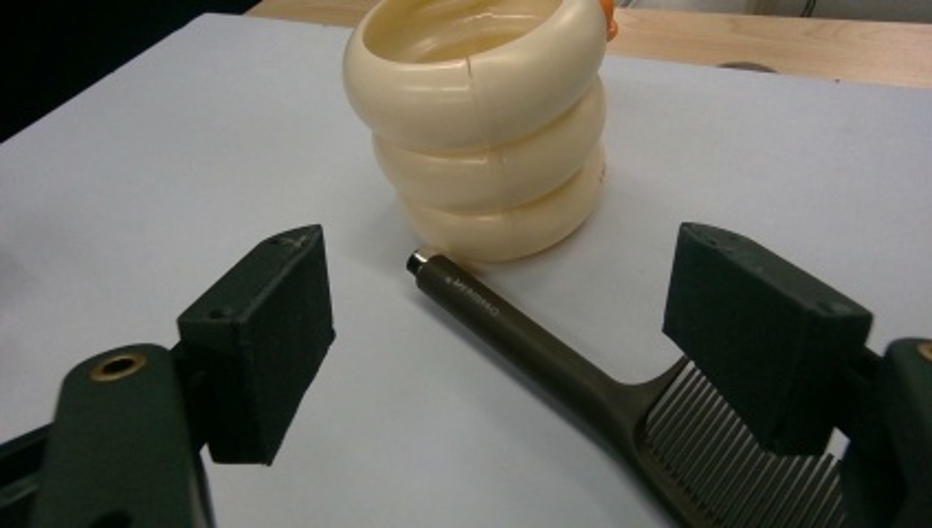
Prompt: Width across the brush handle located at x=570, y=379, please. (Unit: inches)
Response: 0.7 in or so.

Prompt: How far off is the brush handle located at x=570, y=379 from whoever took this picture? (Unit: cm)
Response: It's roughly 17.1 cm from the lens.

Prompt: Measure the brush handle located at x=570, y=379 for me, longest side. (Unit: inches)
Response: About 4.0 in, I think.

